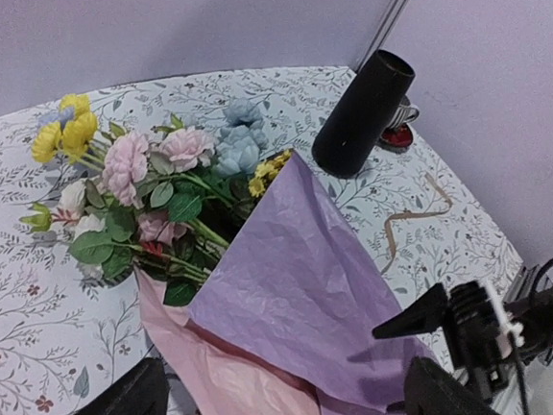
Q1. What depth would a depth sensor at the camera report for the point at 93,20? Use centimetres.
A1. around 39.6 centimetres

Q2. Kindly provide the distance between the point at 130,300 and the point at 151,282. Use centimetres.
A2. around 3.1 centimetres

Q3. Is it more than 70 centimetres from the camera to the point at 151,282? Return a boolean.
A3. false

